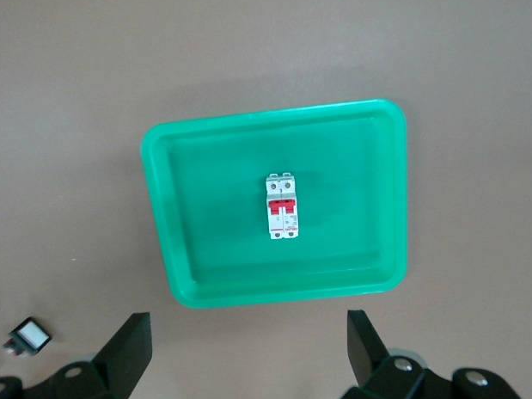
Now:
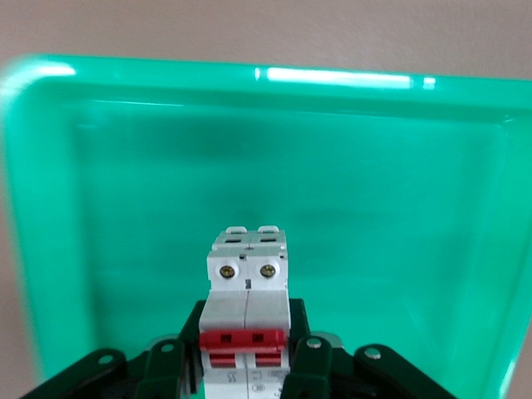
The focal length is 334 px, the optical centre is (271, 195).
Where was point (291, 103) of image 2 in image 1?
[274, 125]
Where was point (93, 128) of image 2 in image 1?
[182, 153]
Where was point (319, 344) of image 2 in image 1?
on the gripper
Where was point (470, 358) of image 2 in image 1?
[389, 237]
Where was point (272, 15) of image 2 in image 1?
[258, 87]
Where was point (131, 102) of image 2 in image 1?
[199, 137]
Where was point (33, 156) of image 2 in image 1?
[158, 170]
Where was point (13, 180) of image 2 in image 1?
[152, 183]
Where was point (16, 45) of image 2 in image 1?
[143, 120]
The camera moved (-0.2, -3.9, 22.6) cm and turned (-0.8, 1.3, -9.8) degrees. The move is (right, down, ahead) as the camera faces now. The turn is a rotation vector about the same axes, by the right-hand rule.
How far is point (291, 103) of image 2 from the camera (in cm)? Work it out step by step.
In image 1: (274, 125)
Lens distortion: small
Corrected for the turn = (274, 125) rotated by (0.8, -1.3, 9.8) degrees = (279, 121)
Shift in y = 121 - 103 = 18 px
Pixels from centre = 121 - 195 = -74 px
Depth = (focal length · move down - pixels from centre · move ahead) / shift = (334 · (-3.9) - (-74) · 22.6) / 18 = (-1302.6 - (-1672.4)) / 18 = 369.8 / 18 = 20.5 cm
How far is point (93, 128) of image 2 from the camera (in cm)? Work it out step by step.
In image 1: (182, 153)
Lens distortion: small
Corrected for the turn = (182, 153) rotated by (0.8, -1.3, 9.8) degrees = (183, 133)
Shift in x = 183 - 93 = 90 px
Pixels from centre = 183 - 271 = -88 px
Depth = (focal length · move right - pixels from centre · move ahead) / shift = (334 · (-0.2) - (-88) · 22.6) / 90 = (-66.8 - (-1988.8)) / 90 = 1922 / 90 = 21.4 cm
